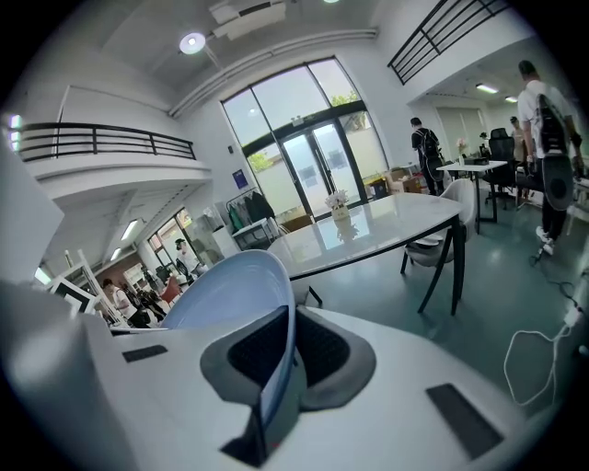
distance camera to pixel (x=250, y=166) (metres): 3.26
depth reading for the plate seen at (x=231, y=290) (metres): 0.18
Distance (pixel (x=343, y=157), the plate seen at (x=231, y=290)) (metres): 3.79
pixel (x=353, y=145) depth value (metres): 2.95
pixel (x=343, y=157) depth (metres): 3.08
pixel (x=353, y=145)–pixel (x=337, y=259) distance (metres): 3.66
